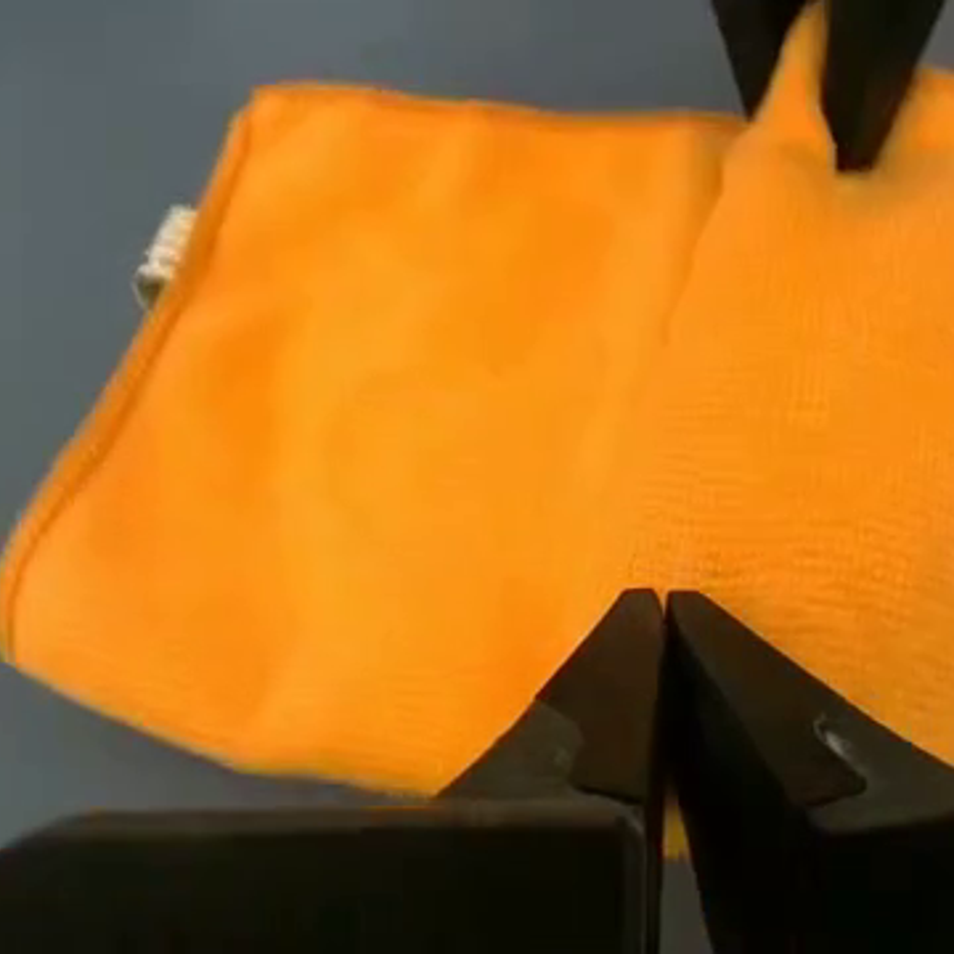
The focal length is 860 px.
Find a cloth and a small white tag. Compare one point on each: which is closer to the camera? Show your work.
Cloth: pixel (557, 359), depth ~ 17.0 cm
Small white tag: pixel (162, 255), depth ~ 19.1 cm
Depths: 17.0 < 19.1
Answer: cloth
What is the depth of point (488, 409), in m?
0.17
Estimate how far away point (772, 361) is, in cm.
13.5
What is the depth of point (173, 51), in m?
0.24
